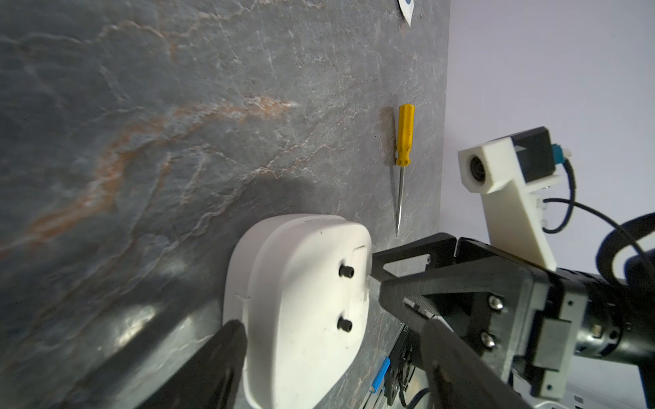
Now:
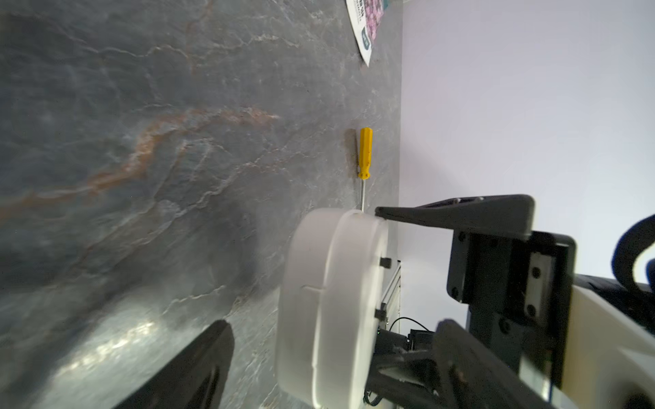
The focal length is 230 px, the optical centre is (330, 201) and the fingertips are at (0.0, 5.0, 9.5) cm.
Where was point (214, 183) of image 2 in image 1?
[214, 201]
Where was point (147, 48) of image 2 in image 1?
[97, 29]
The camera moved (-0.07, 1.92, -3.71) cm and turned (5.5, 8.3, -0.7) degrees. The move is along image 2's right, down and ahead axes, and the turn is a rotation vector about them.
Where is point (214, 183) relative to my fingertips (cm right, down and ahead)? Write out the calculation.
Match in image 1: (214, 201)
Lens distortion: small
Without the rotation = (214, 201) rotated by (-5.5, -8.3, 0.7) degrees = (168, 222)
Shift in x = 168 - 214 = -46 px
Pixels from centre = 168 - 330 = -162 px
Depth = (focal length × move right - pixels from centre × move ahead) / shift = (230 × (-0.07) - (-162) × (-3.71)) / (-46) = (-16.1 - 601.02) / (-46) = -617.12 / (-46) = 13.4 cm
Right of the camera = (x - centre x) × depth / focal length = (214 - 330) × 13.4 / 230 = -6.8 cm
Down from the camera = (y - centre y) × depth / focal length = (183 - 201) × 13.4 / 230 = -1.0 cm
From the fingertips = (right, down, depth) - fingertips = (-6.8, -1.0, 13.4) - (0.0, 5.0, 9.5) = (-6.8, -6.0, 3.9) cm
Would closing now pinch that exact spot? no
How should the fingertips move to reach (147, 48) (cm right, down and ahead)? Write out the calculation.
Match in image 1: (97, 29)
Lens distortion: small
Without the rotation = (97, 29) rotated by (-5.5, -8.3, 0.7) degrees = (42, 32)
Shift in x = 42 - 147 = -105 px
Pixels from centre = 42 - 330 = -288 px
Depth = (focal length × move right - pixels from centre × move ahead) / shift = (230 × (-0.07) - (-288) × (-3.71)) / (-105) = (-16.1 - 1068.48) / (-105) = -1084.58 / (-105) = 10.3 cm
Right of the camera ≈ -8.2 cm
Down from the camera ≈ -6.4 cm
From the fingertips = (right, down, depth) - fingertips = (-8.2, -6.4, 10.3) - (0.0, 5.0, 9.5) = (-8.2, -11.4, 0.8) cm
Would closing now pinch that exact spot? no
